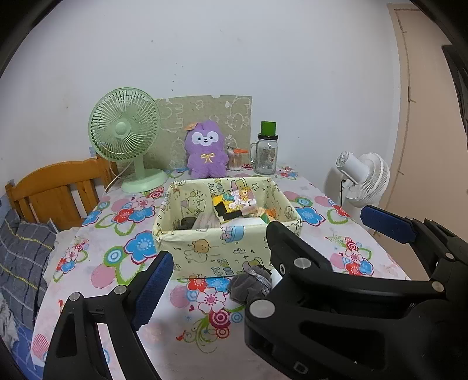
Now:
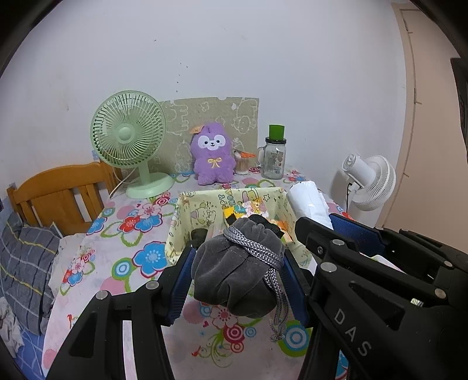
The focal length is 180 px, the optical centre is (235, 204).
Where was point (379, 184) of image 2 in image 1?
[372, 180]
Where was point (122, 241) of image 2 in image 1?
[115, 231]
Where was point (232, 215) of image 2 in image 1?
[221, 202]
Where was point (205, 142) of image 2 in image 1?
[199, 138]
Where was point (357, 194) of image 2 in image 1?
[351, 191]
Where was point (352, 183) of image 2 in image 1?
[346, 180]
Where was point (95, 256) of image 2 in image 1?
[88, 245]
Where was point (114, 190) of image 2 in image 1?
[110, 185]
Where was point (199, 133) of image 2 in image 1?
[192, 129]
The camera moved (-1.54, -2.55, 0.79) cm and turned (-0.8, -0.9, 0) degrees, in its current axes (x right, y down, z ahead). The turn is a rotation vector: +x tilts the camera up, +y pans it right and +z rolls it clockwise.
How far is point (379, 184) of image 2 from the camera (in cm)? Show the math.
In image 1: (372, 180)
Lens distortion: too large to triangulate
Estimated depth ~ 60.1 cm
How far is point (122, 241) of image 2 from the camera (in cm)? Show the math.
In image 1: (115, 231)
Lens distortion: too large to triangulate
Estimated depth ~ 33.7 cm
